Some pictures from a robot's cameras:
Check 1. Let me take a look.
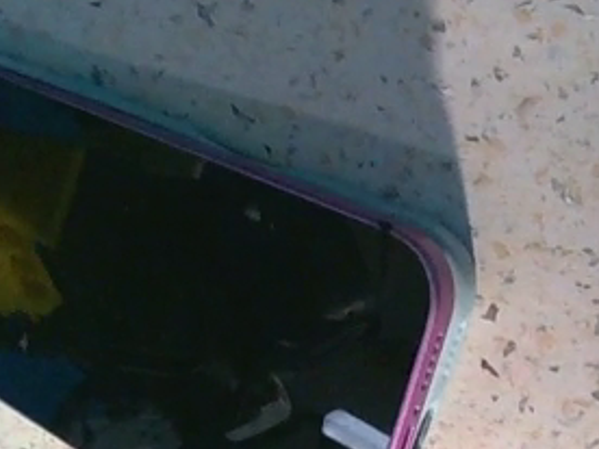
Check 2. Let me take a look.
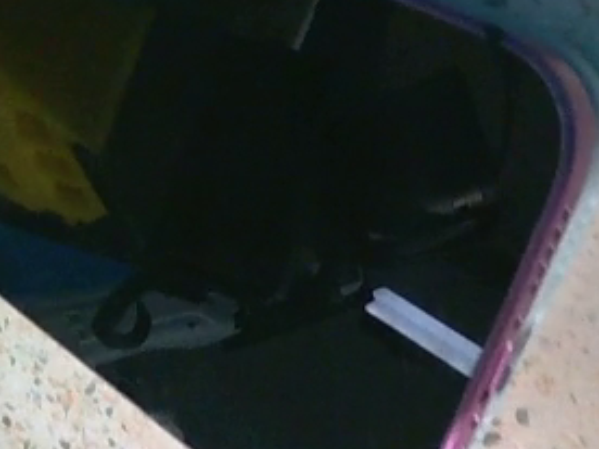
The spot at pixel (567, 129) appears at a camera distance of 0.098 m.
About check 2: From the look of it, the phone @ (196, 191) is 0.131 m from the camera.
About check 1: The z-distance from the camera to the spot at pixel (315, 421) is 0.152 m.
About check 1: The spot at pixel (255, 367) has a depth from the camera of 0.159 m.
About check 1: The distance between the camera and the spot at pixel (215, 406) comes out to 0.165 m.
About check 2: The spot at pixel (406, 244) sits 0.112 m from the camera.
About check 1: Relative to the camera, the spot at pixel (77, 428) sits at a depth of 0.186 m.
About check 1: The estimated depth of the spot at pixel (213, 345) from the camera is 0.165 m.
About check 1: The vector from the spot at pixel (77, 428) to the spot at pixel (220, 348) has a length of 0.044 m.
